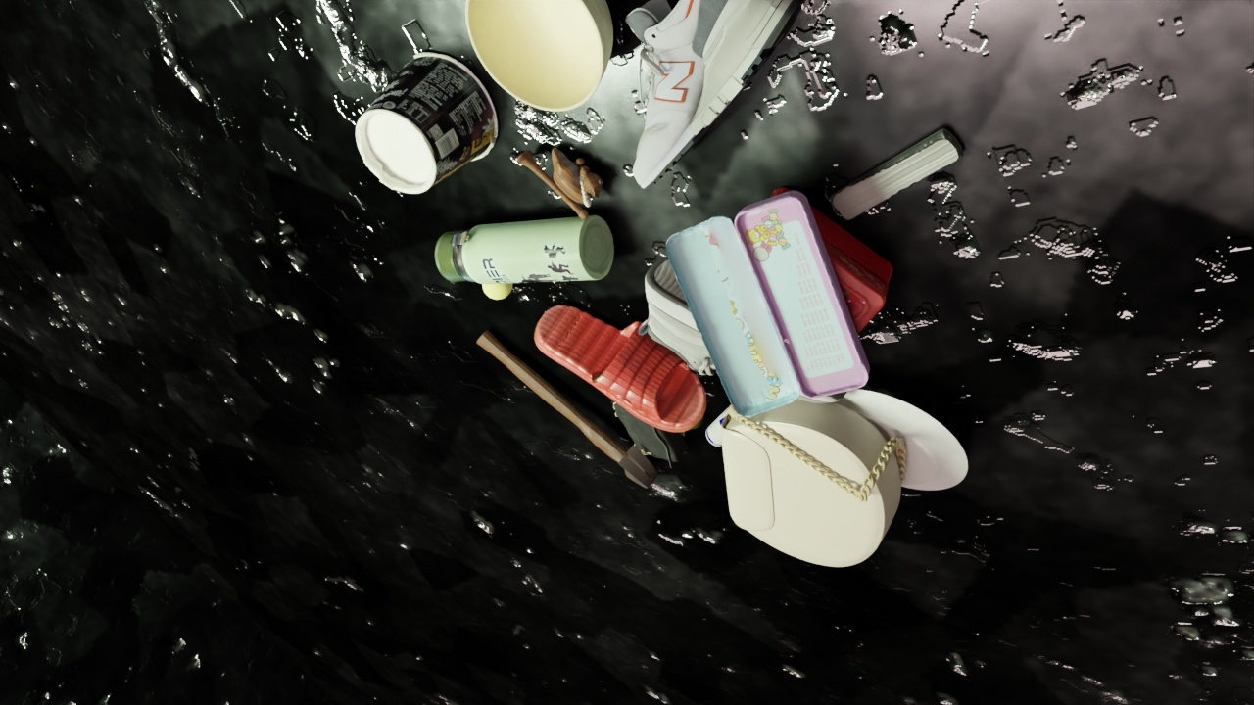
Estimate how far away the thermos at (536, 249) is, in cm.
110.2
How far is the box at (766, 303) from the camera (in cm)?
90.0
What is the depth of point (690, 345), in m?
1.003
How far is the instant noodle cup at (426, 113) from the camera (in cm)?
101.5
